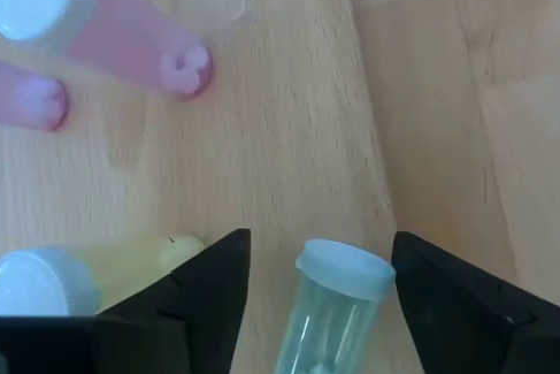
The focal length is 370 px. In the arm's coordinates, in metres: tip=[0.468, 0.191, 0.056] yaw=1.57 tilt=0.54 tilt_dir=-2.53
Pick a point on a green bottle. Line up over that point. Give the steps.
Green bottle: pixel (321, 318)
Where the gripper would land: (324, 249)
Offset right in the image ~ 0.000 m
Offset up in the image ~ -0.019 m
Image right, in the arm's axes = (cos(yaw), sin(yaw)) = (cos(1.57), sin(1.57)) = (0.001, 1.000)
Image up, in the arm's axes = (-sin(yaw), cos(yaw)) = (-1.000, 0.001)
Move = offset right * image right + offset up * image up = 0.000 * (0.001, 1.000) + (-0.019) * (-1.000, 0.001) = (0.019, 0.000) m
Goal = tip + move = (0.468, 0.191) + (0.019, 0.000) = (0.487, 0.191) m
Length of the move = sqrt(0.019**2 + 0.000**2) = 0.019 m
Lined up before moving (within 0.02 m)? 0.019 < 0.02, so yes
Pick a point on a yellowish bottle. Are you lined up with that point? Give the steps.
Yellowish bottle: pixel (45, 279)
Where the gripper would land: (324, 249)
Offset right in the image ~ -0.046 m
Offset up in the image ~ -0.003 m
Image right, in the arm's axes = (cos(yaw), sin(yaw)) = (cos(1.57), sin(1.57)) = (0.001, 1.000)
Image up, in the arm's axes = (-sin(yaw), cos(yaw)) = (-1.000, 0.001)
Move = offset right * image right + offset up * image up = -0.046 * (0.001, 1.000) + (-0.003) * (-1.000, 0.001) = (0.003, -0.046) m
Goal = tip + move = (0.468, 0.191) + (0.003, -0.046) = (0.471, 0.145) m
Length of the move = sqrt(0.003**2 + (-0.046)**2) = 0.046 m
Lined up (within 0.02 m)? 0.046 >= 0.02, so no
